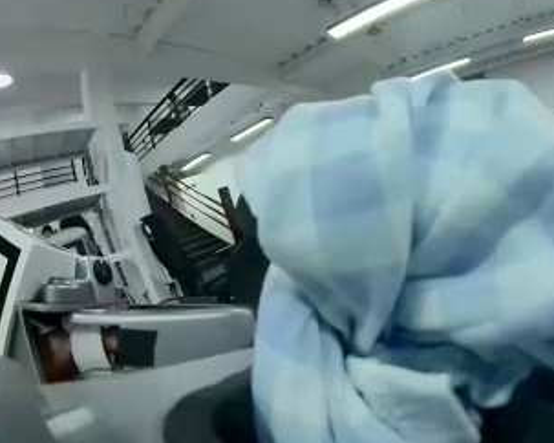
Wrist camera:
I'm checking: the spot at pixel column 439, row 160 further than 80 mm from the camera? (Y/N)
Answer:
N
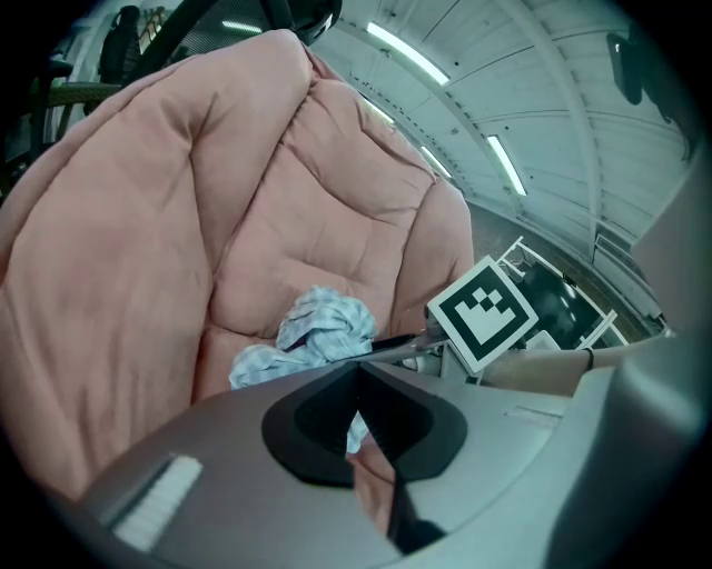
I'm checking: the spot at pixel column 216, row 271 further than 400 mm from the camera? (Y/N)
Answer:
N
